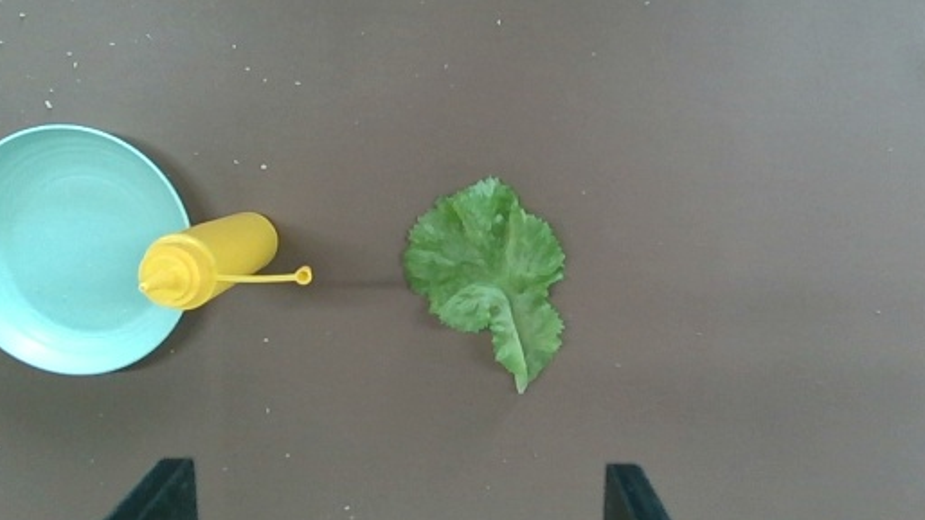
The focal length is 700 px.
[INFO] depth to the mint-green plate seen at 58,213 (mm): 557
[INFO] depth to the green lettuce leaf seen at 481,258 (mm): 548
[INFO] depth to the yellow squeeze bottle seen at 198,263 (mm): 413
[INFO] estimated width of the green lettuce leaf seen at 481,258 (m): 0.144
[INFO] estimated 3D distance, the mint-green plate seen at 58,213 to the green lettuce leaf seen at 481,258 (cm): 34.2
